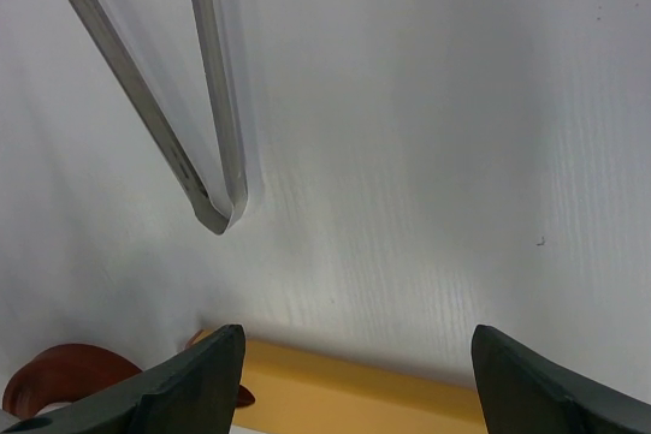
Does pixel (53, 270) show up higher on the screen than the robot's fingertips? Yes
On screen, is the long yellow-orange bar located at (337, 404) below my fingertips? Yes
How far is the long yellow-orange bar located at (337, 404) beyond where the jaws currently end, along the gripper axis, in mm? ~34 mm
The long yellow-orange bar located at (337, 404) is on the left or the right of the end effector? Left
